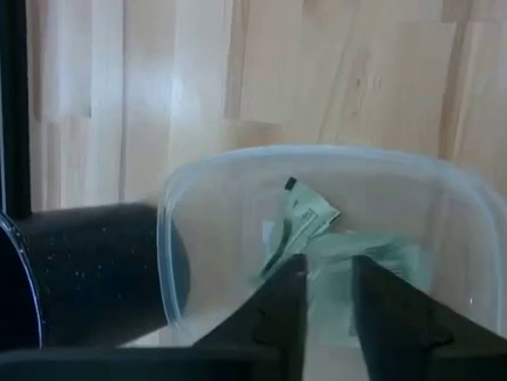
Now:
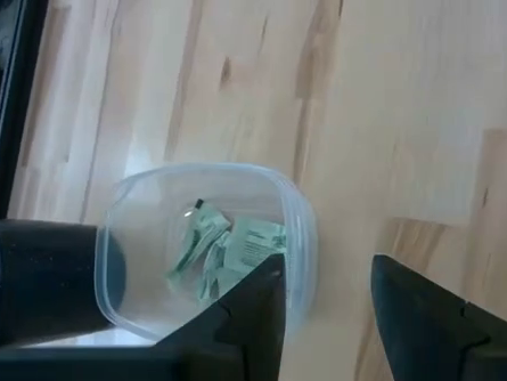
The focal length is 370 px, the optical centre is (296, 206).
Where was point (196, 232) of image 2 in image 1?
[286, 222]
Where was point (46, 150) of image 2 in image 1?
[60, 98]
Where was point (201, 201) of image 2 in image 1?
[293, 180]
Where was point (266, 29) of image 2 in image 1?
out of view
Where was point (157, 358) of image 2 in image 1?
on the gripper
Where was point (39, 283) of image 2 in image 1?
[89, 299]
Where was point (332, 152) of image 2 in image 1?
out of view
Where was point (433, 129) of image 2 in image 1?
out of view
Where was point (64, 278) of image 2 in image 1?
[118, 286]
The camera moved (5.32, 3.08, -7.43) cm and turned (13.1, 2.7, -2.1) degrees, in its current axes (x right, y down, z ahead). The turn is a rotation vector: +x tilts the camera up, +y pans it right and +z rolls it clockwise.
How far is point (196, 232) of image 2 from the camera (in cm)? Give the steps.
In image 1: (286, 222)
Lens distortion: small
Corrected for the turn = (286, 222) rotated by (-13.1, -2.7, 2.1) degrees = (266, 309)
Parallax in y = 309 − 232 = 77 px
Pixels from centre = 309 − 206 = 103 px
Depth = (focal length × move down − pixels from centre × move ahead) / parallax = (370 × 3.08 − 103 × (-7.43)) / 77 = (1139.6 − (-765.29)) / 77 = 1904.89 / 77 = 24.7 cm
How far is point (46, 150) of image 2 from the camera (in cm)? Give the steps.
In image 1: (60, 98)
Lens distortion: small
Corrected for the turn = (60, 98) rotated by (-13.1, -2.7, 2.1) degrees = (48, 175)
Parallax in y = 175 − 150 = 25 px
Pixels from centre = 175 − 206 = -31 px
Depth = (focal length × move down − pixels from centre × move ahead) / parallax = (370 × 3.08 − (-31) × (-7.43)) / 25 = (1139.6 − 230.33) / 25 = 909.27 / 25 = 36.4 cm
